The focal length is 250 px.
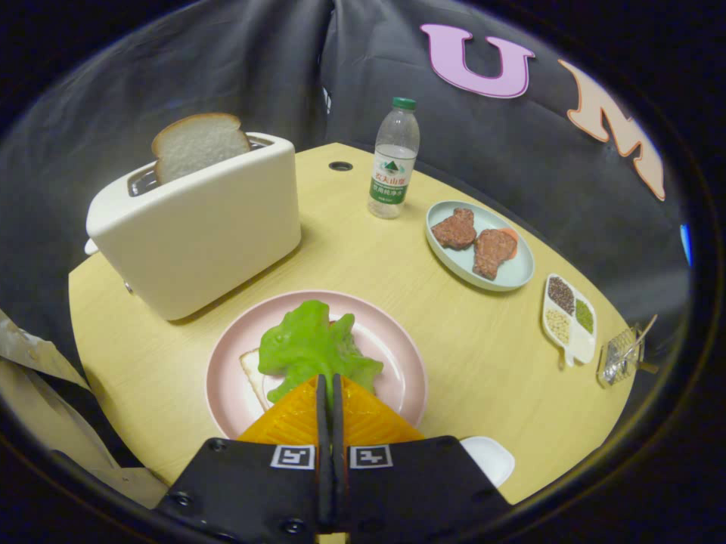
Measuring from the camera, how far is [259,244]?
0.844ft

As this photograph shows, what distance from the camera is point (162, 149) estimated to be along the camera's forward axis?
0.154m

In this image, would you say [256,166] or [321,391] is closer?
[321,391]

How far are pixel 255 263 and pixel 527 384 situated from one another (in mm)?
398

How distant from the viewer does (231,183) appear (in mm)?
176

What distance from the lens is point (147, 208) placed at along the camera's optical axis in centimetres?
12.7

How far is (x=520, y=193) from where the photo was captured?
0.528 m

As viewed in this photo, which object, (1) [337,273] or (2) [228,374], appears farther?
(1) [337,273]

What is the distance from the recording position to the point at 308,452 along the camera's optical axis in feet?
0.189

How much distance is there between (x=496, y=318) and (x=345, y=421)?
29.9 centimetres

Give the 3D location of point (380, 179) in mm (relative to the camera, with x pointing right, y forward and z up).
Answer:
(29, 350, 160)

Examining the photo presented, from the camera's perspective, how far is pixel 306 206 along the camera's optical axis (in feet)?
1.370

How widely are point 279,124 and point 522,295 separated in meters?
0.801

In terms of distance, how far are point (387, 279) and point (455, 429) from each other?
232 mm

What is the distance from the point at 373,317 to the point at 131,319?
0.321m

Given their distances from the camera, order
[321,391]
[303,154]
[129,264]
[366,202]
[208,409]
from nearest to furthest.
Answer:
[321,391], [129,264], [208,409], [366,202], [303,154]

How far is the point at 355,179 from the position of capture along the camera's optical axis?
1.646ft

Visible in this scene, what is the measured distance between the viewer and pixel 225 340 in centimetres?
20.4

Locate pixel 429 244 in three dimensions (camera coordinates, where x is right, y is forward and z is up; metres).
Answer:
(0.103, 0.368, 0.048)

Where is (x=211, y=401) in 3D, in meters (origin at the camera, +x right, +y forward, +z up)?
(-0.127, 0.155, -0.128)

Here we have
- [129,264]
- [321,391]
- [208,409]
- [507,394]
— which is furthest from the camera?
[507,394]

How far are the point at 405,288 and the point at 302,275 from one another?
13.6 centimetres

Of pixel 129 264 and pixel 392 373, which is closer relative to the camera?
pixel 129 264
